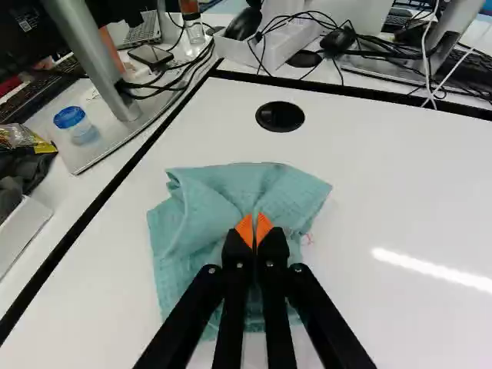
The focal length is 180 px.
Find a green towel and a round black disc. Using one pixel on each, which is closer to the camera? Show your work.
Green towel: at (211, 197), depth: about 19.8 cm
Round black disc: at (275, 115), depth: about 32.4 cm
Depths: 19.8 < 32.4
Closer to the camera: green towel
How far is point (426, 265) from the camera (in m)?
0.191
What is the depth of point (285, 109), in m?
0.333
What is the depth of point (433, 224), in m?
0.214
